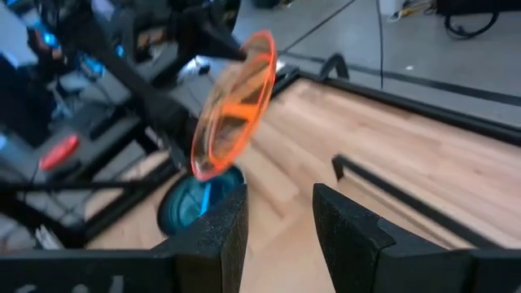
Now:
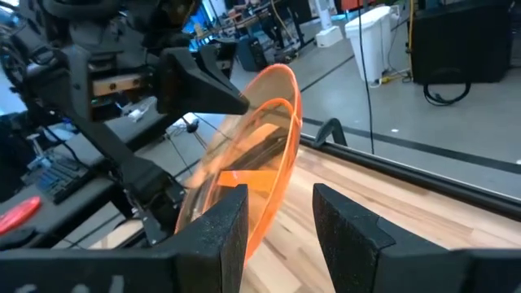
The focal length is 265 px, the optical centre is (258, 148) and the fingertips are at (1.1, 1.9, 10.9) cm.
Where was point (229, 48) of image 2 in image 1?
[233, 2]
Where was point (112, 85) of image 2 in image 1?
[148, 35]
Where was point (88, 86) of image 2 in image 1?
[134, 39]
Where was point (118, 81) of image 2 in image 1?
[151, 32]
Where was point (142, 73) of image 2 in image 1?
[168, 25]
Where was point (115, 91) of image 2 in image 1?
[149, 40]
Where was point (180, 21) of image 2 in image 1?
out of view
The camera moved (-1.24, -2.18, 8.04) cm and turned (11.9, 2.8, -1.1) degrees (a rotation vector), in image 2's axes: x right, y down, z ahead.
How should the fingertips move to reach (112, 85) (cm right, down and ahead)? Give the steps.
Match in image 1: (148, 35)
Lens distortion: small
With the camera's turn undone = (148, 35) rotated by (-11.9, -2.8, 1.1) degrees = (142, 92)
Shift in x = 142 - 112 = 30 px
Pixels from centre = 142 - 258 = -116 px
Depth = (focal length · move right - pixels from centre · move ahead) / shift = (265 · (-1.24) - (-116) · 8.04) / 30 = (-328.6 - (-932.64)) / 30 = 604.04 / 30 = 20.1 cm
Right of the camera = (x - centre x) · depth / focal length = (112 - 258) · 20.1 / 265 = -11.1 cm
Down from the camera = (y - centre y) · depth / focal length = (85 - 148) · 20.1 / 265 = -4.8 cm
Offset = (right, down, depth) - fingertips = (-11.1, -4.8, 20.1) - (1.1, 1.9, 10.9) = (-12.2, -6.7, 9.2) cm
Would closing now pinch that exact spot? no
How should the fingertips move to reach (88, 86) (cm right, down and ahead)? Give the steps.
Match in image 1: (134, 39)
Lens distortion: small
With the camera's turn undone = (134, 39) rotated by (-11.9, -2.8, 1.1) degrees = (128, 95)
Shift in x = 128 - 88 = 40 px
Pixels from centre = 128 - 258 = -130 px
Depth = (focal length · move right - pixels from centre · move ahead) / shift = (265 · (-1.24) - (-130) · 8.04) / 40 = (-328.6 - (-1045.2)) / 40 = 716.6 / 40 = 17.9 cm
Right of the camera ≈ -11.6 cm
Down from the camera ≈ -4.3 cm
Offset = (right, down, depth) - fingertips = (-11.6, -4.3, 17.9) - (1.1, 1.9, 10.9) = (-12.7, -6.2, 7.0) cm
Would closing now pinch that exact spot? no
